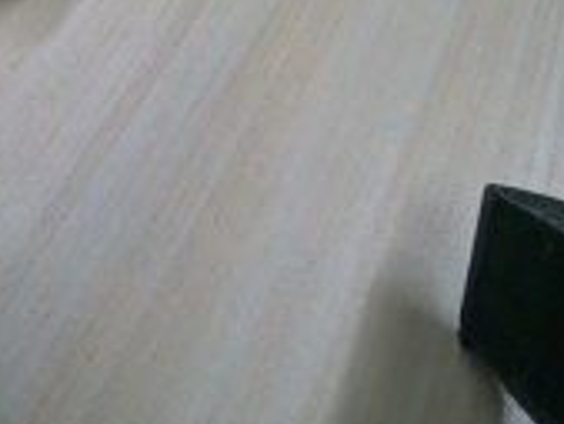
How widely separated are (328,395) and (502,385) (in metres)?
0.024

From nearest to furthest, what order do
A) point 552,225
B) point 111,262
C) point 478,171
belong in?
point 552,225, point 111,262, point 478,171

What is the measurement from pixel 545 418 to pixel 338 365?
0.028 m

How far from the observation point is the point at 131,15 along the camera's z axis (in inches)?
4.95

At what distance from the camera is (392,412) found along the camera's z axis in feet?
0.347

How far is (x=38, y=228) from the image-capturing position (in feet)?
0.345

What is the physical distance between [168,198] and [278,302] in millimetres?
23

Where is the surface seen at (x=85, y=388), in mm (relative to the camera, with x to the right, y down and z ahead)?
(-27, 24, 97)

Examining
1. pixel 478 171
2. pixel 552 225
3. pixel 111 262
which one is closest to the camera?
pixel 552 225

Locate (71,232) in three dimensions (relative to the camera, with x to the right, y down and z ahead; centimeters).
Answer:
(-3.2, 0.3, 10.6)

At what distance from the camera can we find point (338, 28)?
0.133 metres

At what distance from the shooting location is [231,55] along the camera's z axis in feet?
0.414

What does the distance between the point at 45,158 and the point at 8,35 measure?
1.02 inches

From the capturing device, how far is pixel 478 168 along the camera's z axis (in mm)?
126

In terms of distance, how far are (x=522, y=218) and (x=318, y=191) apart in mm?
36

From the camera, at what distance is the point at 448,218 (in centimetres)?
12.1

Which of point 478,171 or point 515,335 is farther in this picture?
point 478,171

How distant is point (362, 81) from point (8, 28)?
62 mm

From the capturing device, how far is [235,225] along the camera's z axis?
4.43 inches

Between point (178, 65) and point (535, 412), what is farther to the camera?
point (178, 65)

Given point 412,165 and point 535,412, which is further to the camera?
point 412,165

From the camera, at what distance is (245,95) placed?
0.123m

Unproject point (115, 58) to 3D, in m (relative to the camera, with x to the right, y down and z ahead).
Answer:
(-0.028, -0.026, 0.121)
